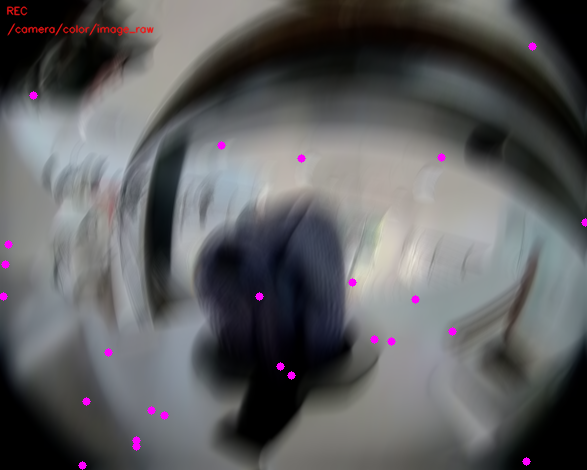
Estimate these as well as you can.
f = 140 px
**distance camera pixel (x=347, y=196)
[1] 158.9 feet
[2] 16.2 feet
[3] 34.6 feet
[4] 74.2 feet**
[2] 16.2 feet

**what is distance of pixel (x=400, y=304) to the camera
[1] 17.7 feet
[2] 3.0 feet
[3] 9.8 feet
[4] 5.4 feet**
[2] 3.0 feet

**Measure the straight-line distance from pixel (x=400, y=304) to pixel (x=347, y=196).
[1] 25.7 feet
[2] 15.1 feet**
[2] 15.1 feet

